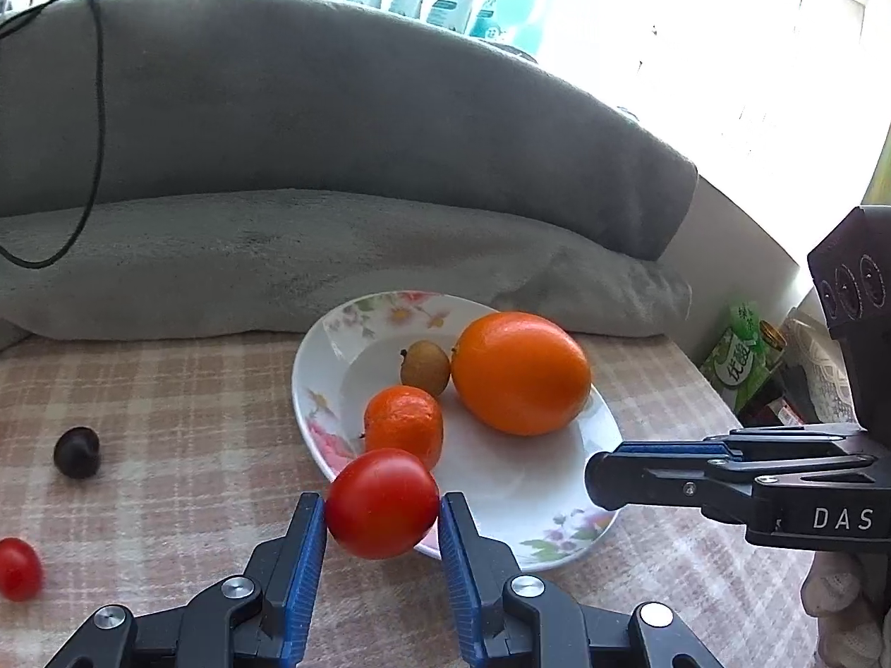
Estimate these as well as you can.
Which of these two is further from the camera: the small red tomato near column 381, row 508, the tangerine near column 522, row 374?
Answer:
the tangerine
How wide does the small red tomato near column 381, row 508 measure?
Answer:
approx. 3 cm
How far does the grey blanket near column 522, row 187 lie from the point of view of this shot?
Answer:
approx. 29 cm
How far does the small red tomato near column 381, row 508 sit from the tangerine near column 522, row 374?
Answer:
approx. 12 cm
